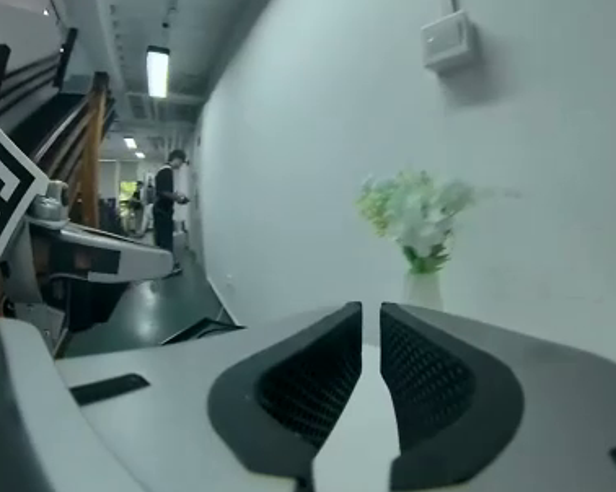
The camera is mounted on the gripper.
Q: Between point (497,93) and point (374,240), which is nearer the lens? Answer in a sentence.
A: Point (497,93) sits closer.
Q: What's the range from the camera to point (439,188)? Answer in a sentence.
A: That's 24.1 cm.
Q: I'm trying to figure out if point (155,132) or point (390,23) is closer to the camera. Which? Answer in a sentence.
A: Point (390,23) is nearer.
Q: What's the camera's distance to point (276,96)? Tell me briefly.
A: Roughly 98.1 cm.
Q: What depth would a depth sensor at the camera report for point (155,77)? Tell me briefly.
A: Roughly 233.8 cm.
